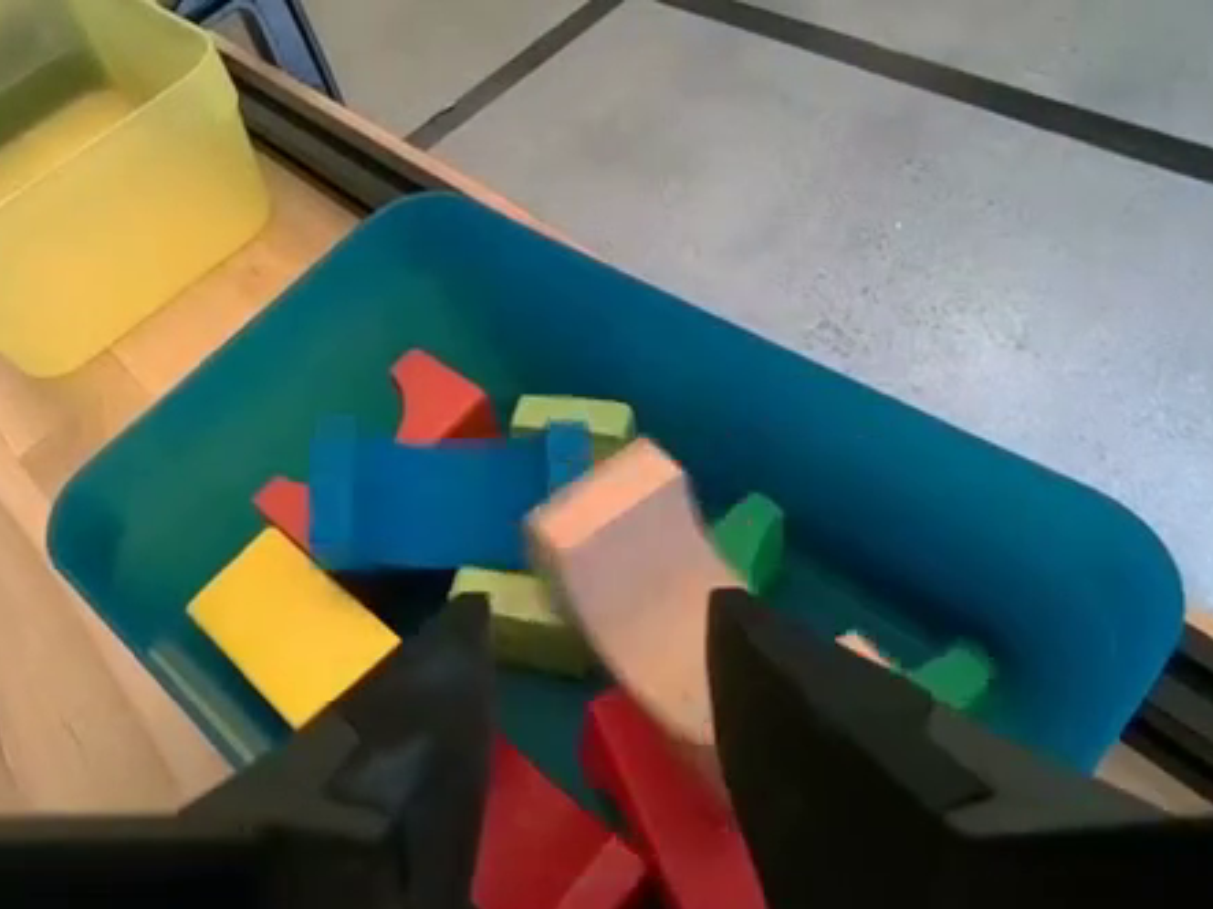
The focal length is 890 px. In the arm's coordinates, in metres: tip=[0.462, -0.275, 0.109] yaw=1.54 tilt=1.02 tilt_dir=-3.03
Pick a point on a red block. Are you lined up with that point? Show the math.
Red block: pixel (557, 888)
Where the gripper would land, going straight down: (648, 810)
Offset right in the image: about -0.020 m
Offset up in the image: about -0.011 m
Image right, in the arm's axes = (cos(yaw), sin(yaw)) = (cos(1.54), sin(1.54)) = (0.031, 1.000)
Image up, in the arm's axes = (-sin(yaw), cos(yaw)) = (-1.000, 0.031)
Move = offset right * image right + offset up * image up = -0.020 * (0.031, 1.000) + (-0.011) * (-1.000, 0.031) = (0.010, -0.020) m
Target = tip + move = (0.462, -0.275) + (0.010, -0.020) = (0.472, -0.295) m
Length of the move = sqrt(0.010^2 + (-0.020)^2) = 0.022 m
Lined up (within 0.02 m)? 0.022 >= 0.02, so no
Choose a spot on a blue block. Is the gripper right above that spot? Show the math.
Blue block: pixel (417, 505)
Where the gripper would land, going straight down: (648, 810)
Offset right in the image: about -0.046 m
Offset up in the image: about 0.070 m
Image right, in the arm's axes = (cos(yaw), sin(yaw)) = (cos(1.54), sin(1.54)) = (0.031, 1.000)
Image up, in the arm's axes = (-sin(yaw), cos(yaw)) = (-1.000, 0.031)
Move = offset right * image right + offset up * image up = -0.046 * (0.031, 1.000) + 0.070 * (-1.000, 0.031) = (-0.071, -0.044) m
Target = tip + move = (0.462, -0.275) + (-0.071, -0.044) = (0.391, -0.319) m
Length of the move = sqrt((-0.071)^2 + (-0.044)^2) = 0.084 m
Lined up (within 0.02 m)? 0.084 >= 0.02, so no
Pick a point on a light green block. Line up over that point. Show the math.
Light green block: pixel (535, 639)
Where the gripper would land, going straight down: (648, 810)
Offset right in the image: about -0.022 m
Offset up in the image: about 0.042 m
Image right, in the arm's axes = (cos(yaw), sin(yaw)) = (cos(1.54), sin(1.54)) = (0.031, 1.000)
Image up, in the arm's axes = (-sin(yaw), cos(yaw)) = (-1.000, 0.031)
Move = offset right * image right + offset up * image up = -0.022 * (0.031, 1.000) + 0.042 * (-1.000, 0.031) = (-0.043, -0.021) m
Target = tip + move = (0.462, -0.275) + (-0.043, -0.021) = (0.419, -0.296) m
Length of the move = sqrt((-0.043)^2 + (-0.021)^2) = 0.048 m
Lined up already (within 0.02 m)? 0.048 >= 0.02, so no
